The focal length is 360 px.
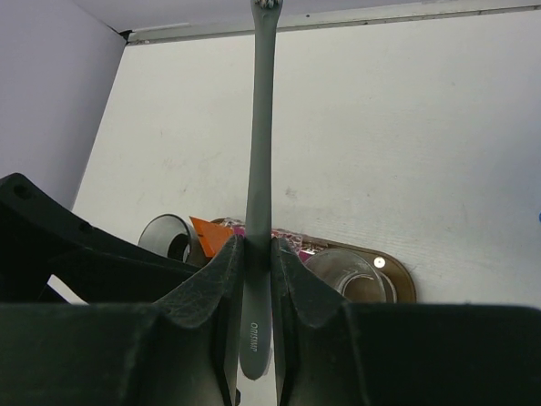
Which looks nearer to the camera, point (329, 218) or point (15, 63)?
point (329, 218)

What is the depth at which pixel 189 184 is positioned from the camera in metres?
0.591

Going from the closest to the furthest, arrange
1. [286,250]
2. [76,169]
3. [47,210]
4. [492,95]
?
[286,250] < [47,210] < [492,95] < [76,169]

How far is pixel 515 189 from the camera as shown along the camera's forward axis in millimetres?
378

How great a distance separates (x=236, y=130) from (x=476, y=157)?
33.9 cm

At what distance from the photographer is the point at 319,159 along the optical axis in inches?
19.38

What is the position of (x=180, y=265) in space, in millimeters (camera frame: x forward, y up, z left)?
(182, -32, 46)

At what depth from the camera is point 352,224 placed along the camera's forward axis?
1.477 ft

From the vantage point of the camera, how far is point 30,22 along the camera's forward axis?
25.92 inches

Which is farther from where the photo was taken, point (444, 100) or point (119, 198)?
point (119, 198)

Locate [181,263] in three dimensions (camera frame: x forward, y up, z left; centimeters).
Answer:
(18.3, -3.1, 4.5)

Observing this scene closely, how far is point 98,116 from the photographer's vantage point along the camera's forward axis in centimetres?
80.5

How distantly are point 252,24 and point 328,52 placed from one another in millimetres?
166

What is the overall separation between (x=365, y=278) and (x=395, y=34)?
0.328m

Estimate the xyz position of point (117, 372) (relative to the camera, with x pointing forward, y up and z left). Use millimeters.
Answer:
(30, -14, 13)

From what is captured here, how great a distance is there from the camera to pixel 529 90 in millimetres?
392

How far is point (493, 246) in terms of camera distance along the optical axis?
37.6cm

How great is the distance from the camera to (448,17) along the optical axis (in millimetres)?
457

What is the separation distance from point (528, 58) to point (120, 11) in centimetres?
71.1

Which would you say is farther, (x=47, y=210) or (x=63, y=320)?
(x=47, y=210)

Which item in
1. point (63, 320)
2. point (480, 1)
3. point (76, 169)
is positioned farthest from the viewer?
point (76, 169)

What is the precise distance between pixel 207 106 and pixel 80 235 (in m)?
0.481

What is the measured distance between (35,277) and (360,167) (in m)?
0.381
